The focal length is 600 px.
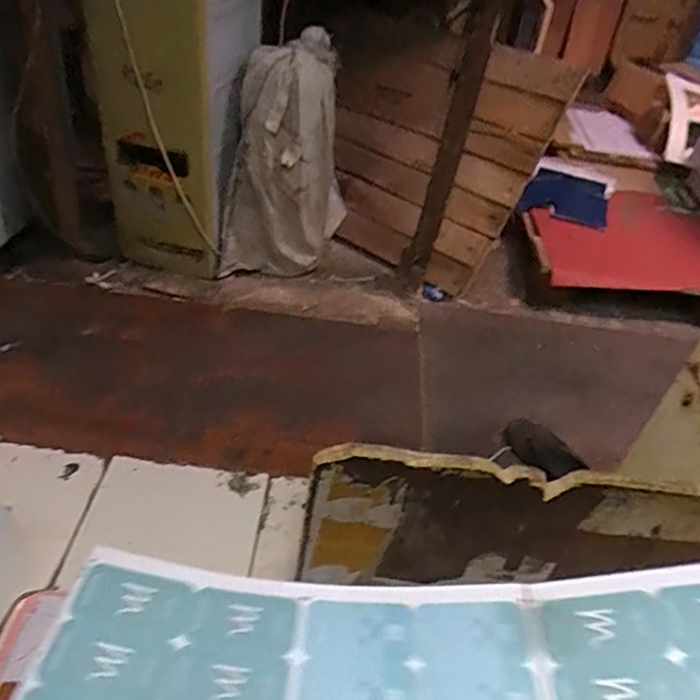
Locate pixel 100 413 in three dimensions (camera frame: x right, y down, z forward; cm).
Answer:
(-57.6, 14.7, 138.2)

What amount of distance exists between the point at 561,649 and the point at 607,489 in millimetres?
228

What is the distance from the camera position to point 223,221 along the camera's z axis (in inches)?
60.34

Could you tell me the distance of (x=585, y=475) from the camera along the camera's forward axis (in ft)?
2.161

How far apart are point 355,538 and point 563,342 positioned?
1.095 meters

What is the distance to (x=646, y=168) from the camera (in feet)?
7.435

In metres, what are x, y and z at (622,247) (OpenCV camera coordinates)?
(0.896, -0.336, 1.968)

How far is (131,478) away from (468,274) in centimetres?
104.1

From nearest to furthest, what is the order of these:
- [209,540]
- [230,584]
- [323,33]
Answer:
[230,584] → [209,540] → [323,33]

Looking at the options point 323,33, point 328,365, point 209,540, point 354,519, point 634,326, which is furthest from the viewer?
point 634,326

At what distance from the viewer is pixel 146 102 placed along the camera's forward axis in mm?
1358

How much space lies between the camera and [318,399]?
5.115 feet

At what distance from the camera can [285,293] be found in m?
1.617

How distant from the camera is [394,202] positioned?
187.9 centimetres

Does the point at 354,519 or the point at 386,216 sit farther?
the point at 386,216

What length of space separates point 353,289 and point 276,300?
0.220 m

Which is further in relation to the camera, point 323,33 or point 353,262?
point 353,262

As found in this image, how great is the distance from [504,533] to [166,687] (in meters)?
0.413

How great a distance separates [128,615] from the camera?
0.505m

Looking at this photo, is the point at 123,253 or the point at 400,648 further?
the point at 123,253

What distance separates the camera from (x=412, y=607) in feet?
1.770

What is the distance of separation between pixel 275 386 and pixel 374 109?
2.892 feet

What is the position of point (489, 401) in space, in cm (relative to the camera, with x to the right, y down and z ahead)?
(33.0, 12.2, 141.8)
